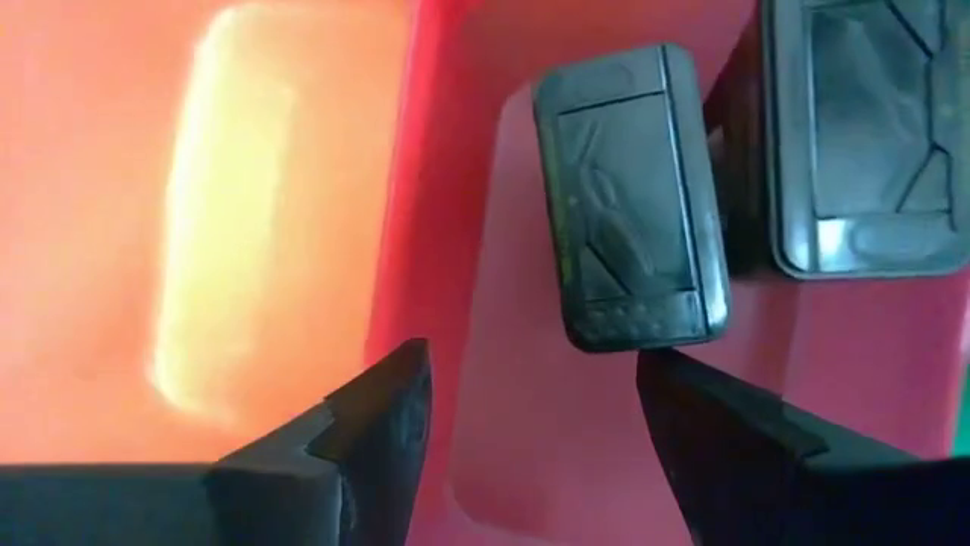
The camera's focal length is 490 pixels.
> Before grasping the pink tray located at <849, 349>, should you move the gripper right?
Yes.
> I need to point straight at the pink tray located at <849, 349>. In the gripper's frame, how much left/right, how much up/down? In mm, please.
Right by 105 mm, down by 22 mm.
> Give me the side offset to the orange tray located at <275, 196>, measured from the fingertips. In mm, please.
Left by 102 mm.
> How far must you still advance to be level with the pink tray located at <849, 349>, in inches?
1.7 in.
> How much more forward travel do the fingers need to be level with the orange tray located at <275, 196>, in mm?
110 mm.
